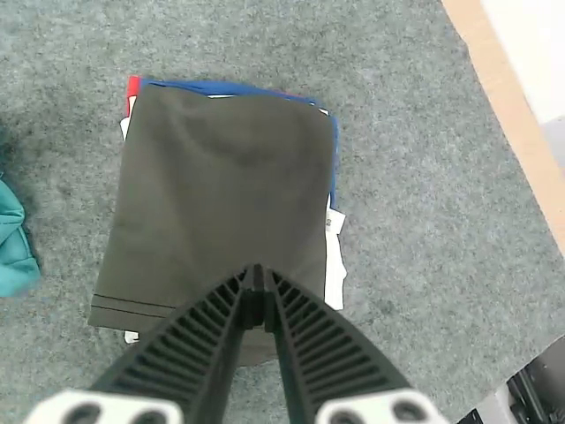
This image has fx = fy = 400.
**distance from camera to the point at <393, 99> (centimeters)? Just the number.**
38.7

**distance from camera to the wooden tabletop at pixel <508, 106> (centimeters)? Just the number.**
42.0

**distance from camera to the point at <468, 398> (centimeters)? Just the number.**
34.6

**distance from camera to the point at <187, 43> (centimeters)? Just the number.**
34.2

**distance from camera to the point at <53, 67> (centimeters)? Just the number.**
31.2

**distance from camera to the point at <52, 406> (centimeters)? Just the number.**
6.9

